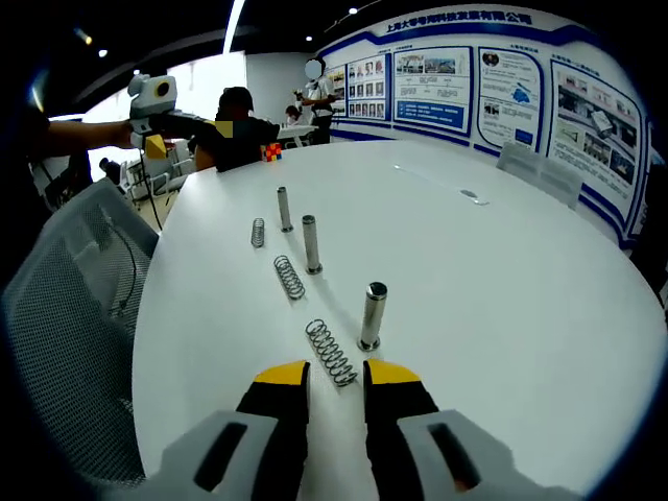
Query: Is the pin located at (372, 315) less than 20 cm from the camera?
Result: yep
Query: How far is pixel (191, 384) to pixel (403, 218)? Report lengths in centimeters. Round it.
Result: Roughly 31 cm.
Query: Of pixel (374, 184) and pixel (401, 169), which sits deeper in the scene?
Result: That's pixel (401, 169).
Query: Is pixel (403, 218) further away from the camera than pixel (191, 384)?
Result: yep
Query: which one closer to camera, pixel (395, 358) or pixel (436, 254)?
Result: Pixel (395, 358) is closer.
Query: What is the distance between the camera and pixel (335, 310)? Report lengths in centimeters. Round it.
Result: About 18 cm from the camera.
